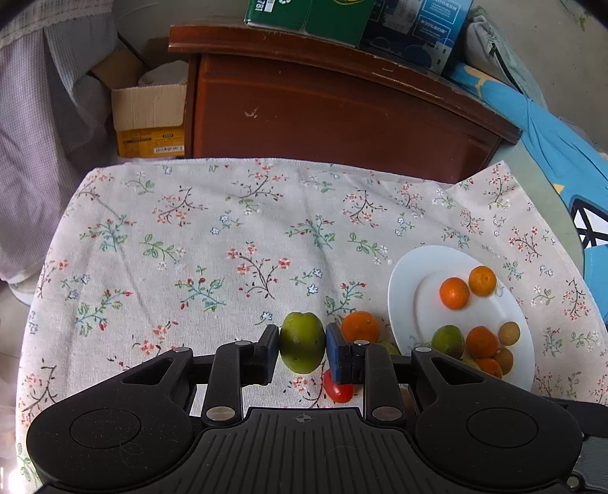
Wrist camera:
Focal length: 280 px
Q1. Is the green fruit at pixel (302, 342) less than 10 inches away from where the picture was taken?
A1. yes

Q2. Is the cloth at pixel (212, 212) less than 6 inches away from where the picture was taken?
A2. no

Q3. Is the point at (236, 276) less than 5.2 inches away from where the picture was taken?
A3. no

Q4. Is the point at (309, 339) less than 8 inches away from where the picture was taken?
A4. yes

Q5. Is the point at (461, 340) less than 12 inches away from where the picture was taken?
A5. yes

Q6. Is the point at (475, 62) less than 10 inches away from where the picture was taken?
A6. no

